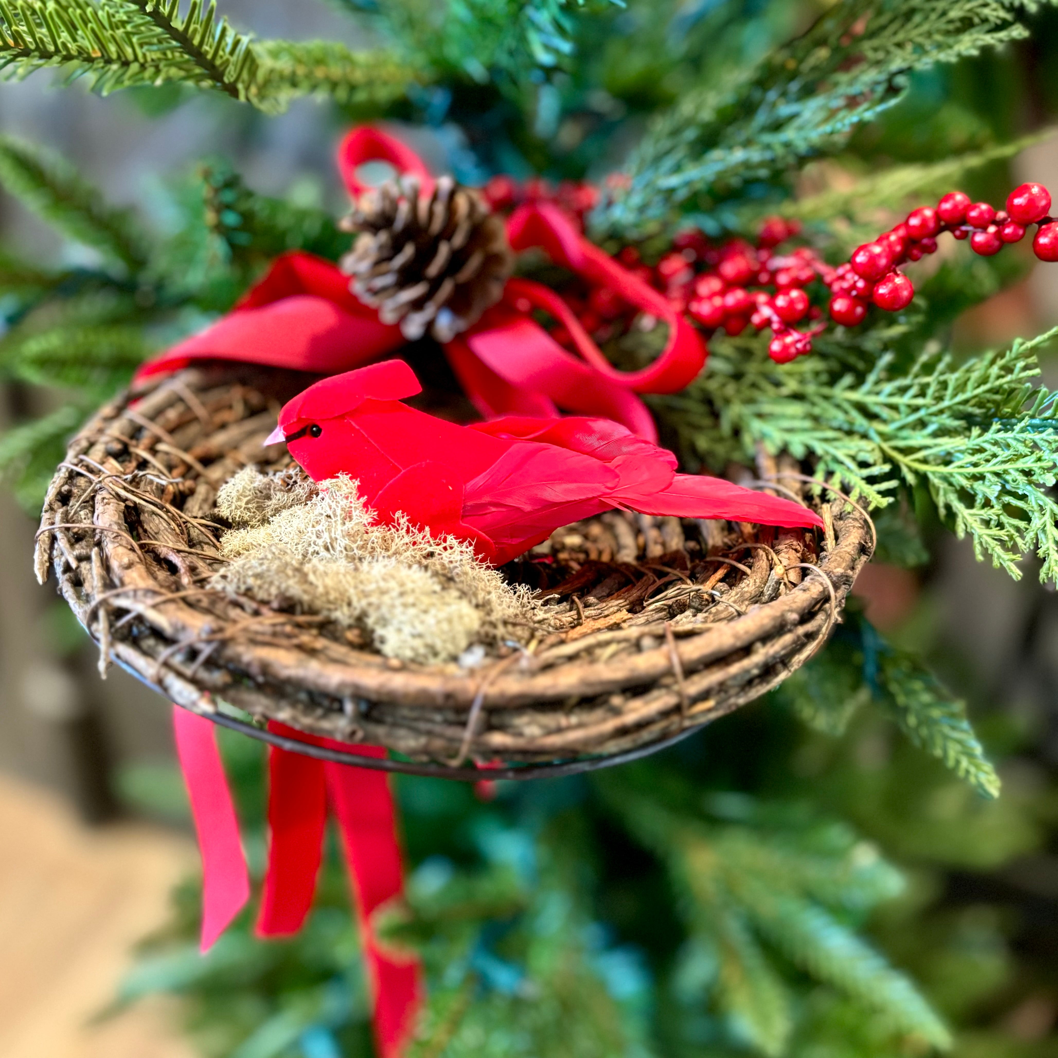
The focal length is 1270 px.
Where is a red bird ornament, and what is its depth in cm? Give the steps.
Location: (498, 465)
Edges: (274, 432), (820, 521)
Size in pixels = √((820 − 274)² + (521 − 432)²) = 553 px
Actual size ≈ 13.1 cm
Depth = focal length × actual size / size in pixels = 1270 × 13.1 / 553 = 30.1 cm
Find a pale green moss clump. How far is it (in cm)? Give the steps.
Location: (362, 569)
Edges: (219, 509), (527, 633)
Size in pixels = √((527 − 219)² + (633 − 509)²) = 332 px
Actual size ≈ 7.3 cm
Depth = focal length × actual size / size in pixels = 1270 × 7.3 / 332 = 27.9 cm
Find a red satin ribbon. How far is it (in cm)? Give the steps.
Location: (486, 350)
Edges: (143, 367), (706, 350)
Size in pixels = √((706 − 143)² + (367 − 350)²) = 563 px
Actual size ≈ 15.8 cm
Depth = focal length × actual size / size in pixels = 1270 × 15.8 / 563 = 35.6 cm
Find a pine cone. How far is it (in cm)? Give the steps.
Location: (426, 255)
Edges: (350, 215), (498, 295)
Size in pixels = √((498 − 350)² + (295 − 215)²) = 168 px
Actual size ≈ 4.6 cm
Depth = focal length × actual size / size in pixels = 1270 × 4.6 / 168 = 34.8 cm
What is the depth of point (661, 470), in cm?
29.5
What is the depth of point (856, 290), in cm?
31.6
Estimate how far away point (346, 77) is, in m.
0.371
